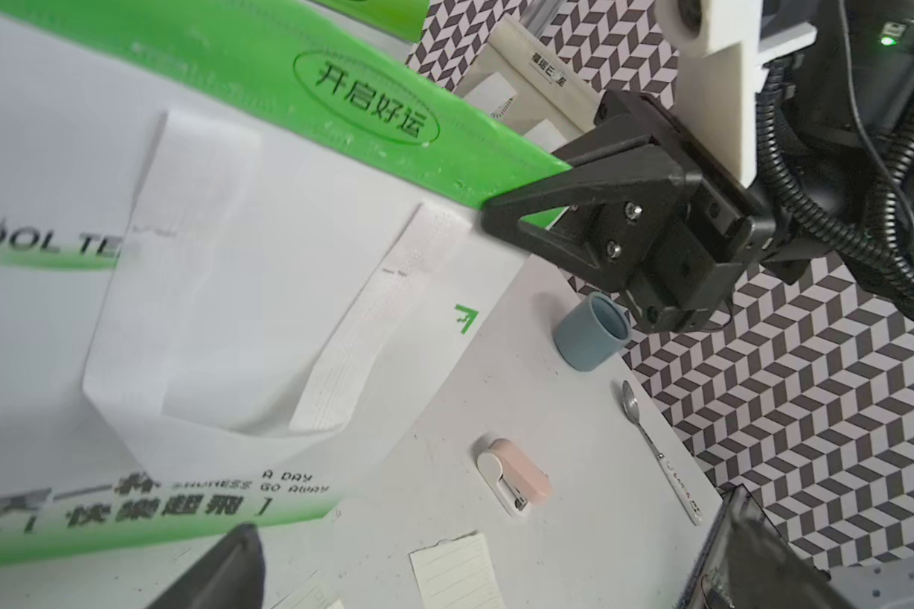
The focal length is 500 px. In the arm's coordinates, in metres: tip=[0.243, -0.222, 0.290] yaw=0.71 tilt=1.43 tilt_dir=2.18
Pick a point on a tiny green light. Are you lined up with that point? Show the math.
Tiny green light: pixel (888, 41)
Spot straight below the gripper: below the image
Offset right in the image ~ 0.129 m
Offset up in the image ~ 0.179 m
Image right, in the arm's axes = (cos(yaw), sin(yaw)) = (cos(0.71), sin(0.71)) = (0.758, 0.652)
Image up, in the arm's axes = (-sin(yaw), cos(yaw)) = (-0.652, 0.758)
Move = offset right * image right + offset up * image up = 0.129 * (0.758, 0.652) + 0.179 * (-0.652, 0.758) = (-0.019, 0.220) m
New position = tip + move = (0.243, -0.222) + (-0.019, 0.220) = (0.224, -0.002) m
Length of the move = sqrt((-0.019)**2 + 0.220**2) = 0.221 m
Lined up (within 0.02 m)? 0.221 >= 0.02, so no
